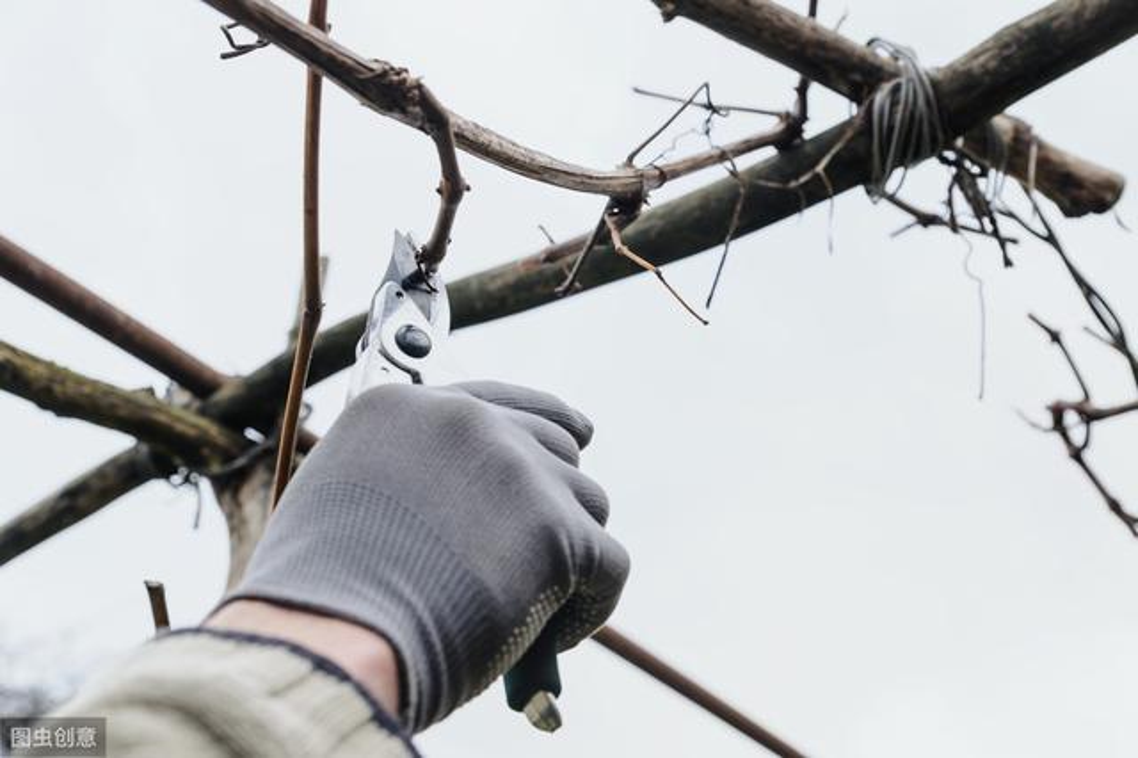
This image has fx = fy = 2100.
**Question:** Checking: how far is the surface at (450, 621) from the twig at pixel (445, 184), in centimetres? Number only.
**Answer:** 21.6

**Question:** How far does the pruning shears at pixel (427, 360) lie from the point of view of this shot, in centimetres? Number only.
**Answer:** 84.4

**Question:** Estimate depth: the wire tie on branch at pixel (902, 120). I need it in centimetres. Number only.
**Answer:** 101.8

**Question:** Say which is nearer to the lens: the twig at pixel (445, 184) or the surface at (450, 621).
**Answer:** surface at (450, 621)

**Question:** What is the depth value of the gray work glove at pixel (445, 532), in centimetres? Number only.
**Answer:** 68.1

